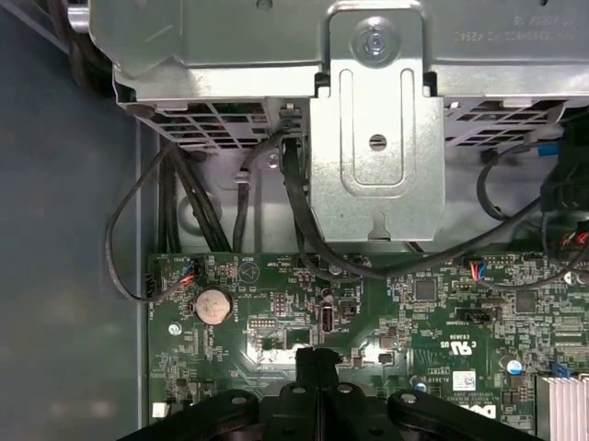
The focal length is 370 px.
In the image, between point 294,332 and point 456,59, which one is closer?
point 456,59

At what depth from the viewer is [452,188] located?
0.225 metres

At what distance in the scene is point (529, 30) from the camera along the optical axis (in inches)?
5.15

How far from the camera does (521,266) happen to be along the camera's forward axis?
21.0cm

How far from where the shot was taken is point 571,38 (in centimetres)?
13.1

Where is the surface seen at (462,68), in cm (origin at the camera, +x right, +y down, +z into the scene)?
(6.3, -5.7, 13.3)

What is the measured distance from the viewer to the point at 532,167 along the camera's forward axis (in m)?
0.225

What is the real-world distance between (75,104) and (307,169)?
0.102 meters

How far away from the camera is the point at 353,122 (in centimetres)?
13.2

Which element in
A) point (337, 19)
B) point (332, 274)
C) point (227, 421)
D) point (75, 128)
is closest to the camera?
point (227, 421)

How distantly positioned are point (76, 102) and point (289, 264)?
0.432 ft

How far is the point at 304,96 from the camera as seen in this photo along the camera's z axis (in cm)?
13.5

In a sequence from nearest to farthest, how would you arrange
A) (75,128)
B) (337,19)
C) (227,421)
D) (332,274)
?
(227,421) → (337,19) → (75,128) → (332,274)

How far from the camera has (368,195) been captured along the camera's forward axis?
131mm

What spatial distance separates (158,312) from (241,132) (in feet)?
0.382

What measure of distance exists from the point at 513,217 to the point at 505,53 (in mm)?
94

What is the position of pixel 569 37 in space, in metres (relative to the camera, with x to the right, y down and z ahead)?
(0.100, -0.068, 0.131)

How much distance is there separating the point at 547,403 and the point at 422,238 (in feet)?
0.510

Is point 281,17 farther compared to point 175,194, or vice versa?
point 175,194

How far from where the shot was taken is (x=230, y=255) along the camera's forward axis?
0.215 meters

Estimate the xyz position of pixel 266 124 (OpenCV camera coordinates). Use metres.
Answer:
(-0.012, -0.047, 0.171)

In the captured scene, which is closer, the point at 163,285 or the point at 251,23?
the point at 251,23

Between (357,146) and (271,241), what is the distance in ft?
0.360
